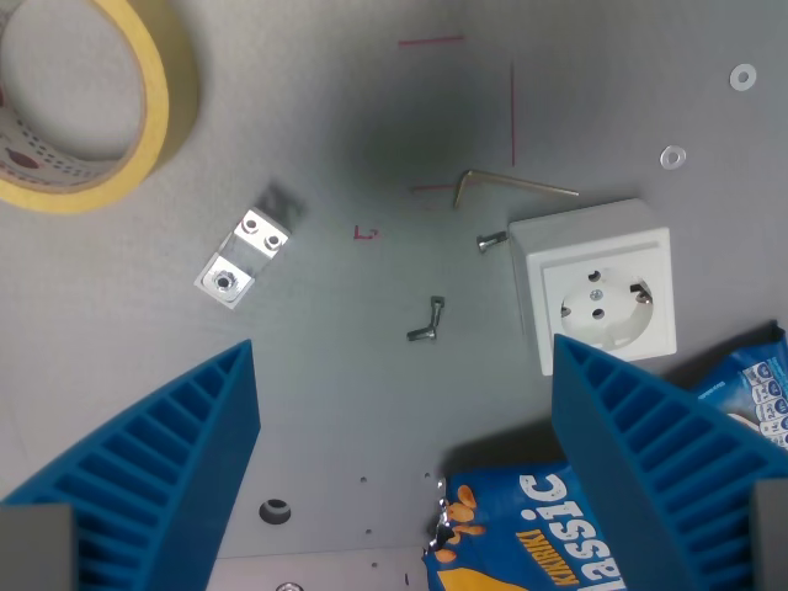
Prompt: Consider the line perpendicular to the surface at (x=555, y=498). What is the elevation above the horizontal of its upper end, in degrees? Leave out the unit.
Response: 81

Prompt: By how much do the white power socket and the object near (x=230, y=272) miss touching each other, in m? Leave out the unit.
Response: 0.102

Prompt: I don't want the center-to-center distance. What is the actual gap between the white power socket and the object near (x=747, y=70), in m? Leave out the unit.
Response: 0.063

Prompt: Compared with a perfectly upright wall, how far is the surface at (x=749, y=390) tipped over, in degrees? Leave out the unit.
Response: 74

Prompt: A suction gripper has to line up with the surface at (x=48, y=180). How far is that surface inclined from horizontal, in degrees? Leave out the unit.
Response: 88

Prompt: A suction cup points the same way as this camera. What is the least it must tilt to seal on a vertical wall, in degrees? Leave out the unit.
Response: 67

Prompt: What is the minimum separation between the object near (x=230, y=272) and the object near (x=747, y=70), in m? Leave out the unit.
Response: 0.211

